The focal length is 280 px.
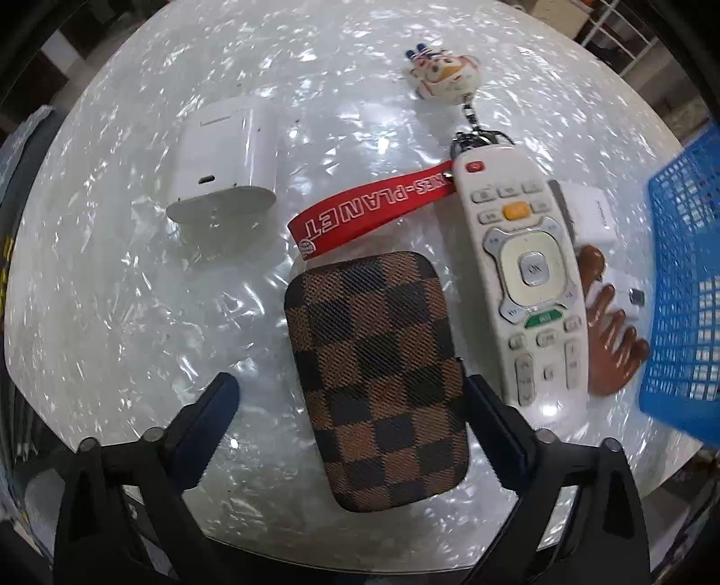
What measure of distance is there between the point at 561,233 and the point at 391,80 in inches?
5.28

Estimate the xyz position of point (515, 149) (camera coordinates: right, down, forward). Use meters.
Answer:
(0.074, -0.070, 0.098)

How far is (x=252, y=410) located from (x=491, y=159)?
0.157 metres

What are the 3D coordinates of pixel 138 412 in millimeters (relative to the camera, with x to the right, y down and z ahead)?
(-123, 64, 112)

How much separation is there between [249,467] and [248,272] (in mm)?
96

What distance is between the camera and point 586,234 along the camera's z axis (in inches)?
3.95

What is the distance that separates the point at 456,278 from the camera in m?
0.122

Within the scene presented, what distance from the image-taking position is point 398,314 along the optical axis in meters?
0.100

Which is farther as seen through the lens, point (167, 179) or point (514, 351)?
point (167, 179)

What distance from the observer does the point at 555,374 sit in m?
0.093

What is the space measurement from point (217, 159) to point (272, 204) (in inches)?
1.30

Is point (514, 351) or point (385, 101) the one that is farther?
point (385, 101)

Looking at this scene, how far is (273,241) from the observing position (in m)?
0.122

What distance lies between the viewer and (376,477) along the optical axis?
9.4cm

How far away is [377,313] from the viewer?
100 mm

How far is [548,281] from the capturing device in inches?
3.71

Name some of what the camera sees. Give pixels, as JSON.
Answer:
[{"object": "pearly white table", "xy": [113, 315]}]

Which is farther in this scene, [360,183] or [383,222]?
[360,183]
